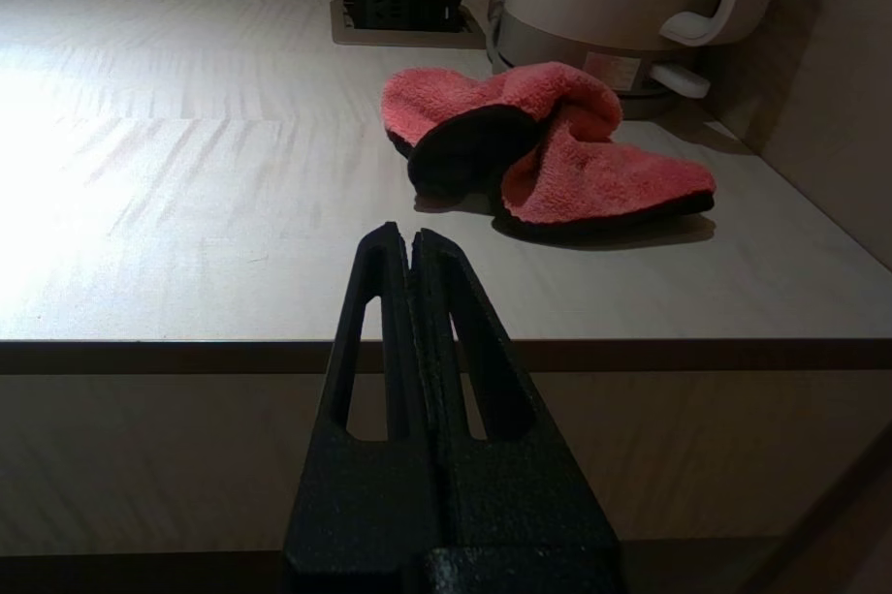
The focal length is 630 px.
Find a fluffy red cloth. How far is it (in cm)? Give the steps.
Location: (505, 136)
Opposite edges: (545, 64), (552, 232)
Size in pixels = sqrt((552 - 545)**2 + (232 - 64)**2) = 168 px
Physical size ~ 8.6 cm
Distance = focal length * physical size / size in pixels = 630 * 8.6 / 168 = 32.2 cm
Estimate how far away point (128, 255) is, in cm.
28.6
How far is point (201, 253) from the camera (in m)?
0.288
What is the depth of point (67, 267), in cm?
27.6
